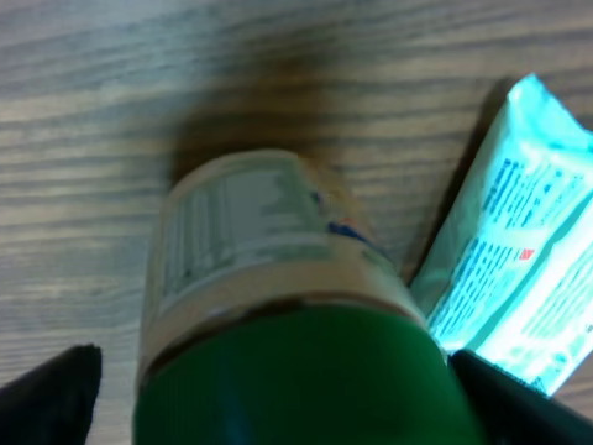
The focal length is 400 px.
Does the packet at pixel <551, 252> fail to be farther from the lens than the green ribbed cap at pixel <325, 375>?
no
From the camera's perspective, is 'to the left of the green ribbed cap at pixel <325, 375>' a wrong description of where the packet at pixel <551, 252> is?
yes
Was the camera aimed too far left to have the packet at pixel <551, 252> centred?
yes
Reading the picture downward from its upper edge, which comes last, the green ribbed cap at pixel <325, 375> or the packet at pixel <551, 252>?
the green ribbed cap
